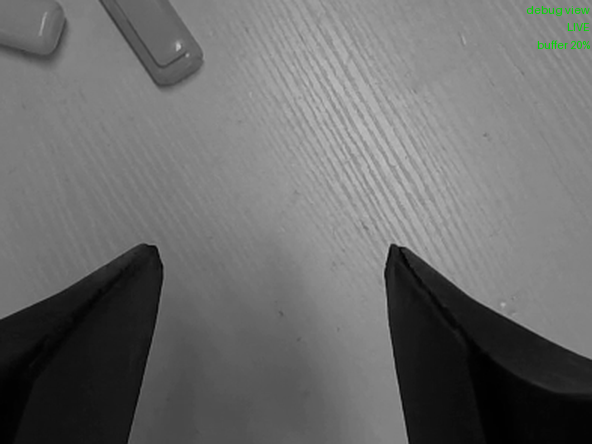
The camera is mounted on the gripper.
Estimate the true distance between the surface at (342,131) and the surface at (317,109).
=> about 0.015 m
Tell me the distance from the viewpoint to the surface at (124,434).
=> about 0.123 m
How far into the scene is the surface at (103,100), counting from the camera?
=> about 0.258 m
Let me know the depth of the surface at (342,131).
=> about 0.260 m
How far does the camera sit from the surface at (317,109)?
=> about 0.260 m
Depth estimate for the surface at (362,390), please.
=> about 0.260 m
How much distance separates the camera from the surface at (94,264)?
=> about 0.258 m
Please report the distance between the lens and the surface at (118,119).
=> about 0.258 m
